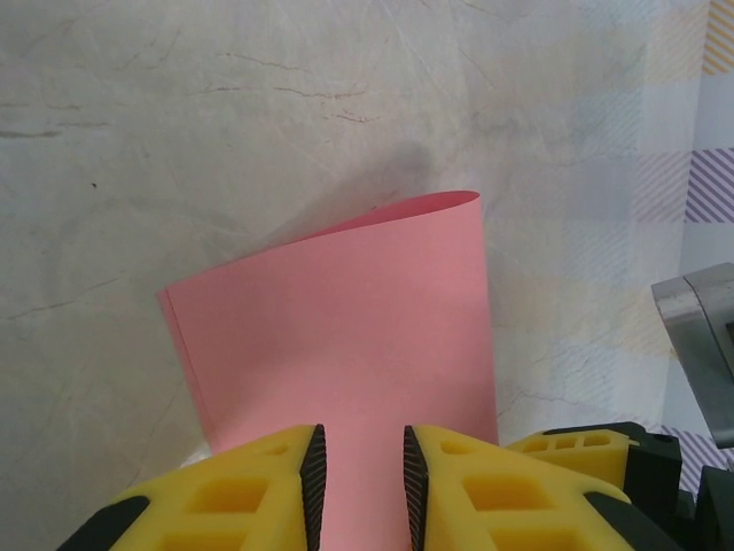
Operator: Tell me how far into the scene the spot at [665, 340] sits, measured from the camera.
Robot: Estimated at 48.8 cm.
Operator: Tell me how far into the scene the spot at [110, 251] sits, measured from the camera.
Robot: Estimated at 7.9 cm.
Operator: Tell me how far into the scene the paper @ [343, 309] sits, measured from the camera.
Robot: Estimated at 11.2 cm.
Operator: Tell me how far into the scene the spot at [731, 313] sits, measured from the camera.
Robot: Estimated at 10.3 cm.
Operator: Tell me how far into the scene the spot at [228, 290] sits, measured from the camera.
Robot: Estimated at 9.6 cm.
Operator: Tell me how far into the scene the spot at [218, 394] sits, measured from the camera.
Robot: Estimated at 9.7 cm.
Operator: Is the camera more than 2.8 cm away from the spot at [530, 483]? Answer yes or no.
Robot: yes
